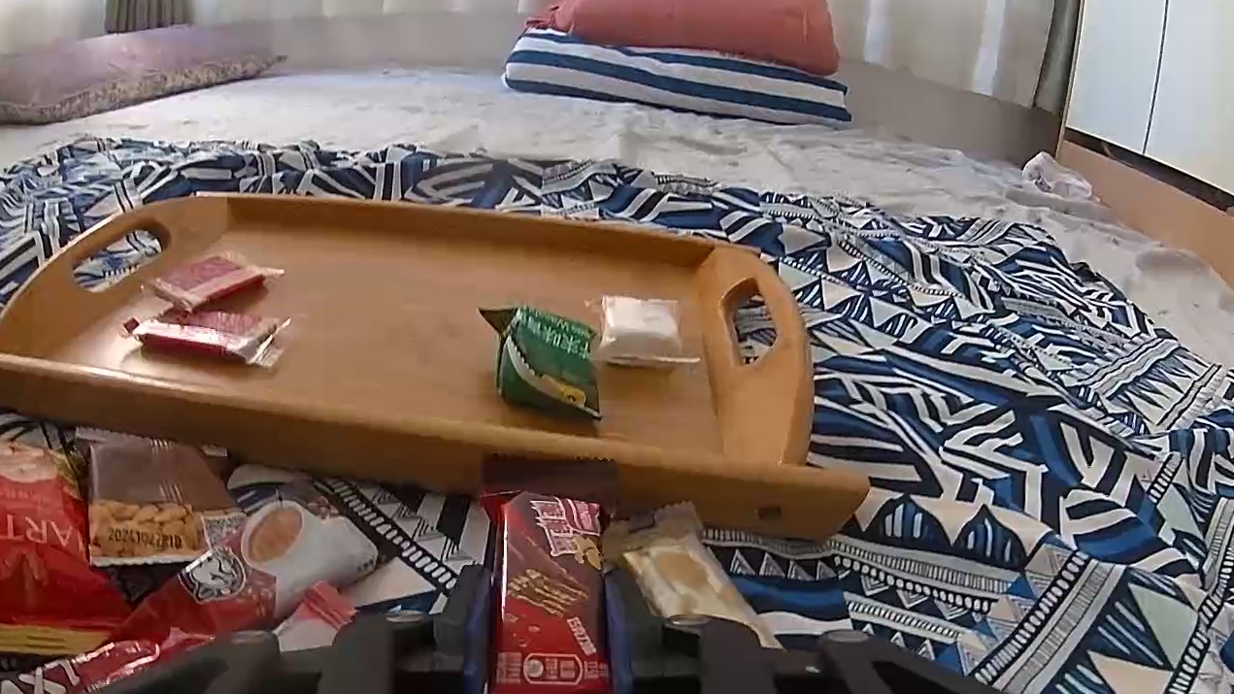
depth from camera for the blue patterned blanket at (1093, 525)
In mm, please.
241 mm

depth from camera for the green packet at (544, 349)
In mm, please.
280 mm

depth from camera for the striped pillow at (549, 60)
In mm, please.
1247 mm

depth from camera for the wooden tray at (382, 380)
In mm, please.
292 mm

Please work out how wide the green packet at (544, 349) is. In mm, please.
38 mm

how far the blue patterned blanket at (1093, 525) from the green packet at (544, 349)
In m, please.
0.247 m

